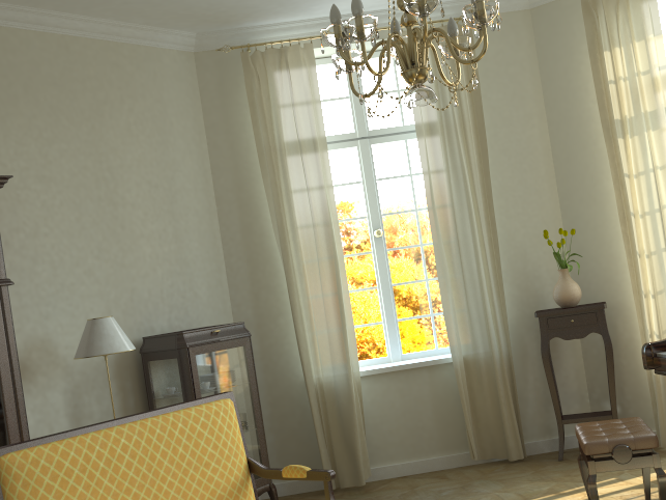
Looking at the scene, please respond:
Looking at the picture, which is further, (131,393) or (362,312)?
(362,312)

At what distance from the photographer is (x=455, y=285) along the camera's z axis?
23.3 ft

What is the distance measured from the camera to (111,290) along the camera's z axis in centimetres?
625

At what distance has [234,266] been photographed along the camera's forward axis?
710cm

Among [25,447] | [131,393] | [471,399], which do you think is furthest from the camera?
[471,399]

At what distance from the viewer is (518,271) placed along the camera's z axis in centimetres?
728

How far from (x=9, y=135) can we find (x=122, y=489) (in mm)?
2909

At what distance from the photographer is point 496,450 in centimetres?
706

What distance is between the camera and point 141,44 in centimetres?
677

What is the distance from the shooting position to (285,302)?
7.11 meters

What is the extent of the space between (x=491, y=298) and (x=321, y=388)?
1.47 meters

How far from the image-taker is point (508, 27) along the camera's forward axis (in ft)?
24.2

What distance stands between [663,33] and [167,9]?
146 inches

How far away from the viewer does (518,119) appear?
7346 millimetres

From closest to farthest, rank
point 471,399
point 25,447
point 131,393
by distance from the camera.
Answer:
point 25,447 < point 131,393 < point 471,399

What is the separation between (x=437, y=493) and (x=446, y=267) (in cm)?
172

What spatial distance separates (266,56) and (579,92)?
2.43 meters

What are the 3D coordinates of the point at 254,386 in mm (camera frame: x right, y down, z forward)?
(-551, 953, 6386)

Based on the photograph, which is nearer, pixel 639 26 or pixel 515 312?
pixel 639 26

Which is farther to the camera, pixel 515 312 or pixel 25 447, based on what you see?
pixel 515 312

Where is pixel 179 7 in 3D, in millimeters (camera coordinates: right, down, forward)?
(-1064, -1675, 6428)

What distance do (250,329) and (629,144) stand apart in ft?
10.3

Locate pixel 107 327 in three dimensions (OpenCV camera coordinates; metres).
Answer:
(-1.37, 0.47, 5.54)
